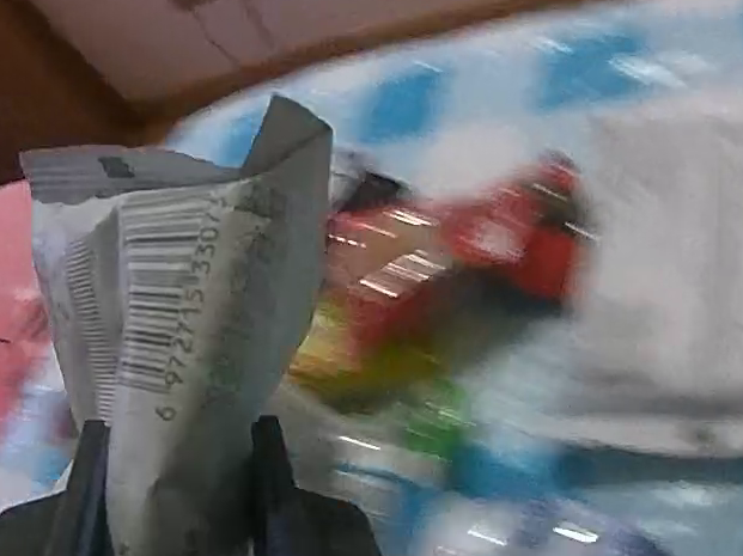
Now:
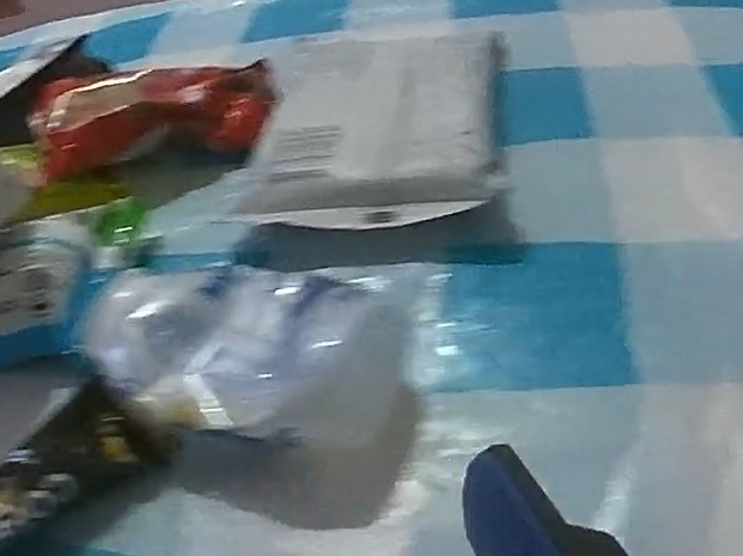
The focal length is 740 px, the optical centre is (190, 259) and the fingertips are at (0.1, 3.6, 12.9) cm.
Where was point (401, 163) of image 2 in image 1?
[724, 362]
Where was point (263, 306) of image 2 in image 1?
out of view
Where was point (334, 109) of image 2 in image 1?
[649, 268]
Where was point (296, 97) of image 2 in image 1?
[605, 240]
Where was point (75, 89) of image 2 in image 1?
[374, 235]
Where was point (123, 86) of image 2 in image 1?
[424, 230]
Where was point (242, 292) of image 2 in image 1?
[563, 542]
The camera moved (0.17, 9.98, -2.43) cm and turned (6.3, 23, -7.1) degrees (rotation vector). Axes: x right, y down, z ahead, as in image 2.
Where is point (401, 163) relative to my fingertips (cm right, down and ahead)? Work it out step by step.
Match in image 1: (724, 362)
Lens distortion: too large to triangulate
Depth ≈ 23.7 cm
Right of the camera ≈ 7.0 cm
Down from the camera ≈ -3.2 cm
From the fingertips = (right, down, depth) - fingertips = (7.0, -3.2, 23.7) - (0.1, 3.6, 12.9) = (6.9, -6.8, 10.8) cm
Between the fingers? no
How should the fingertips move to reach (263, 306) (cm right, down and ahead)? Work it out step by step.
Match in image 1: out of view, so can't triangulate
Depth ≈ 21.0 cm
Right of the camera = (x - centre x) * depth / focal length = (263 - 190) * 21.0 / 740 = 2.1 cm
Down from the camera = (y - centre y) * depth / focal length = (306 - 259) * 21.0 / 740 = 1.3 cm
From the fingertips = (right, down, depth) - fingertips = (2.1, 1.3, 21.0) - (0.1, 3.6, 12.9) = (2.0, -2.3, 8.1) cm
Between the fingers? no
